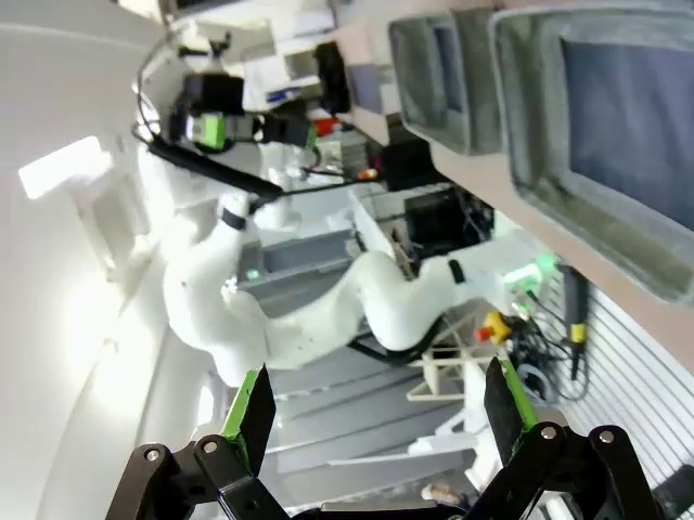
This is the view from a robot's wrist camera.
what is distance of the spot at pixel (432, 445) to the camera
I need it in m. A rough figure will do. -> ~0.9 m.
Can you tell me whether the spot at pixel (385, 99) or the spot at pixel (675, 314) is closer to the camera? -> The spot at pixel (675, 314).
Please determine whether the spot at pixel (547, 427) is closer to the camera than the spot at pixel (420, 193). -> Yes.
nearer the camera? the spot at pixel (111, 132) or the spot at pixel (241, 51) -> The spot at pixel (111, 132).
For the log: distance between the spot at pixel (420, 193) and the spot at pixel (547, 427)? I need it in m. A rough figure will do. -> ~3.1 m.
